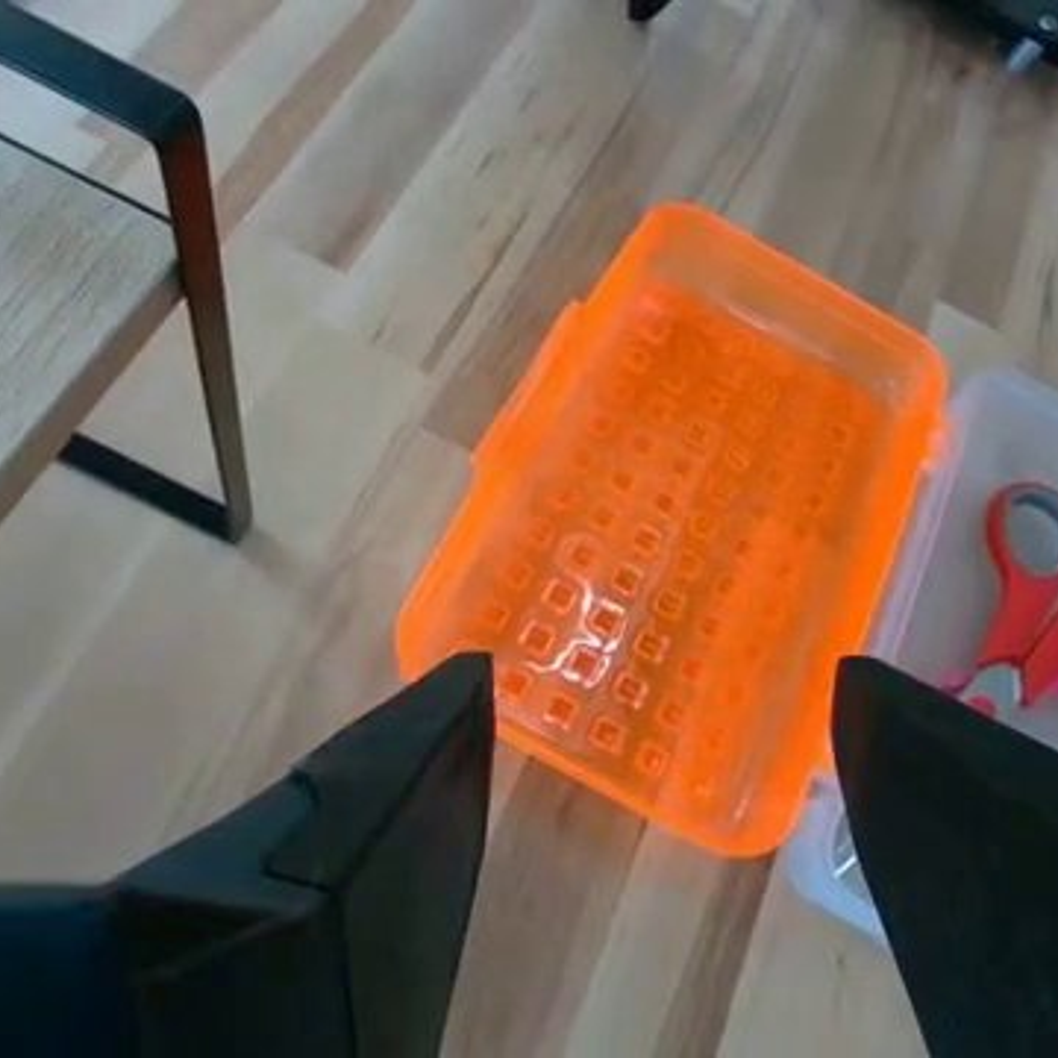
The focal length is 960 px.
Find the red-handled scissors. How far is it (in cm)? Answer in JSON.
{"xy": [1047, 656], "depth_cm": 34.3}
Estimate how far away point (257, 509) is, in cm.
31.7
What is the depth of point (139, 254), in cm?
17.5
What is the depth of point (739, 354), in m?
0.388
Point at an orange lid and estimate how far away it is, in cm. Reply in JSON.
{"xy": [662, 556], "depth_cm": 34.5}
